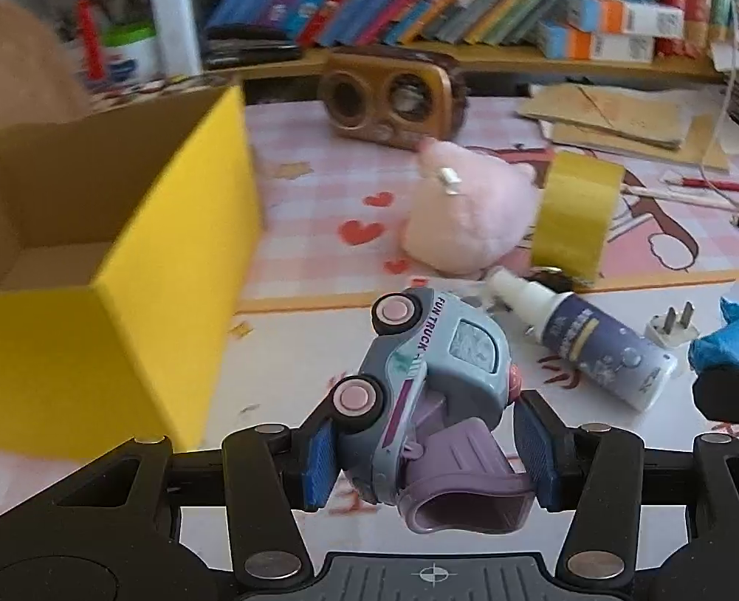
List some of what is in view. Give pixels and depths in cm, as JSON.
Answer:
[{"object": "white spray bottle", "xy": [582, 337], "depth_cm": 26.6}, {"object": "brown radio", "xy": [390, 97], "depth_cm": 47.3}, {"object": "open yellow box", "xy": [66, 323], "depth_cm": 19.0}, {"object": "pink plush", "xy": [473, 211], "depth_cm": 31.5}]

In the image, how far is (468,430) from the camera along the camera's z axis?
0.124 meters

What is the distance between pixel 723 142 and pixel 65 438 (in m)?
0.633

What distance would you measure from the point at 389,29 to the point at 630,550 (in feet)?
2.319

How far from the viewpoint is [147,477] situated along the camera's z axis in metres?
0.084

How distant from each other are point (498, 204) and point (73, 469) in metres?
0.287

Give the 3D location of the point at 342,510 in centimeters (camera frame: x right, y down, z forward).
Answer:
(-1.4, 9.5, 23.8)

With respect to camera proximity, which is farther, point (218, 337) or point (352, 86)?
point (352, 86)

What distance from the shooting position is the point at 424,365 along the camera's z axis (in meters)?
0.131

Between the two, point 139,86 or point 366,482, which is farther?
point 139,86

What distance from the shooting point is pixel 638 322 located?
312 millimetres

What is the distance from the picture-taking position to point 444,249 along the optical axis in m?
0.335

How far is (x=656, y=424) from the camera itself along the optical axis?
0.831 ft

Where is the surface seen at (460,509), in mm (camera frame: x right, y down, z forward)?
(20, 48, 120)

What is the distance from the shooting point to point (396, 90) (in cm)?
46.8

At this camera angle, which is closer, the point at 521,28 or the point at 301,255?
the point at 301,255

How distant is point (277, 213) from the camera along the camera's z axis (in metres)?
0.435

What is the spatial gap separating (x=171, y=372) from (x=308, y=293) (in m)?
0.132
